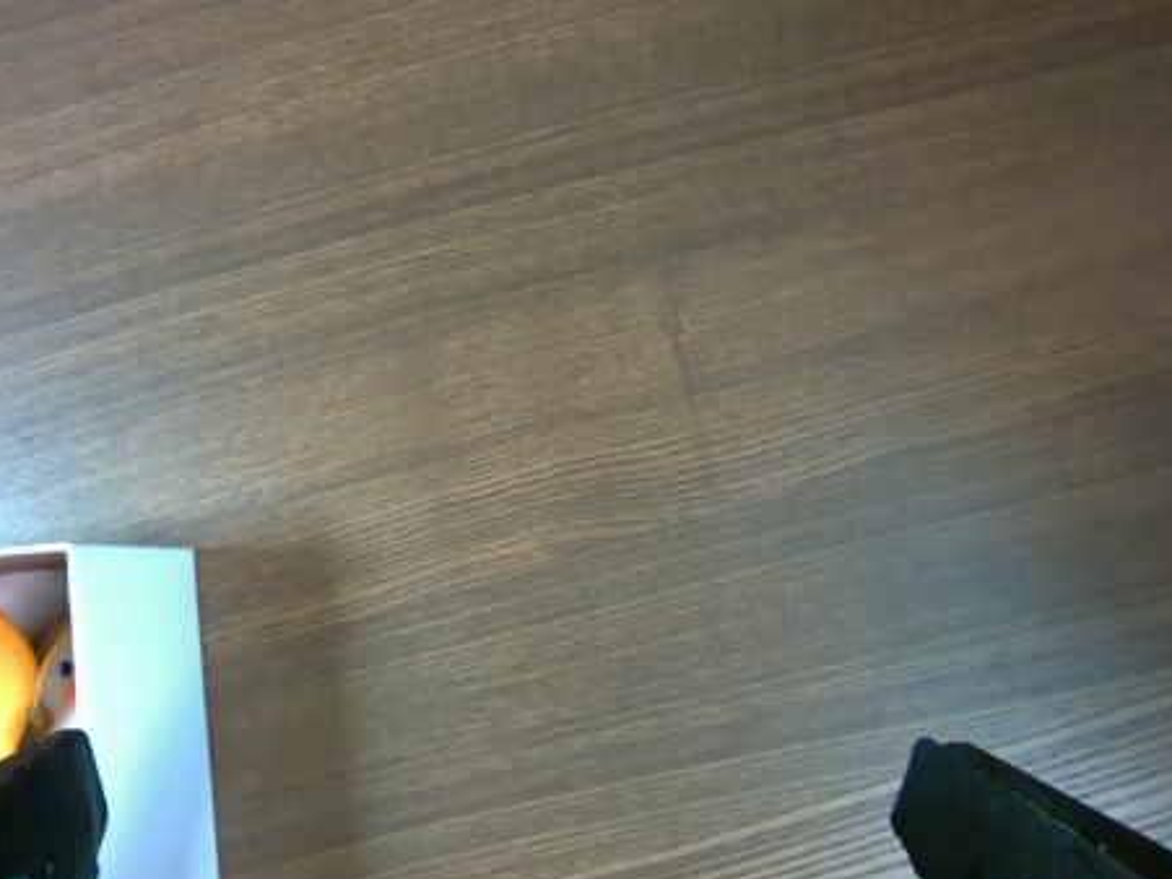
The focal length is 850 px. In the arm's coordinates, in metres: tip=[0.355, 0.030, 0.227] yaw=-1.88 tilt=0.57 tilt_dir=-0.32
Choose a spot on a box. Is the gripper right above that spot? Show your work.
Box: pixel (126, 589)
Going straight down, the gripper lands at: (520, 637)
Gap right in the image ≈ -0.130 m
Gap up in the image ≈ 0.018 m
Image right, in the arm's axes = (cos(yaw), sin(yaw)) = (cos(-1.88), sin(-1.88)) = (-0.304, -0.953)
Image up, in the arm's axes = (-sin(yaw), cos(yaw)) = (0.953, -0.304)
Move = gap right * image right + gap up * image up = -0.130 * (-0.304, -0.953) + 0.018 * (0.953, -0.304) = (0.057, 0.118) m
New position = tip + move = (0.355, 0.030) + (0.057, 0.118) = (0.412, 0.148) m
Length of the move = sqrt(0.057^2 + 0.118^2) = 0.131 m
Lined up (within 0.02 m)? 0.131 >= 0.02, so no
